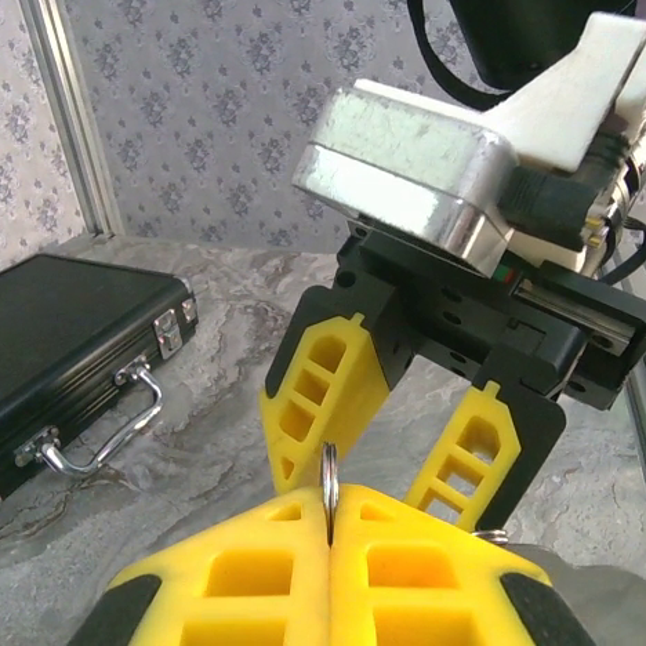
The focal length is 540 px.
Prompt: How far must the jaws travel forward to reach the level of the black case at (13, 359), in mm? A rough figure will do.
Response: 275mm.

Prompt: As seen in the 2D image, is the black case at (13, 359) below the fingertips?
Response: No.

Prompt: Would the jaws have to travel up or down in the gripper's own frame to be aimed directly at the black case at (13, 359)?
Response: It's down in the gripper's frame.

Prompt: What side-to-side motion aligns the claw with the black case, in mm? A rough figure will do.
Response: It's 231mm to the left.

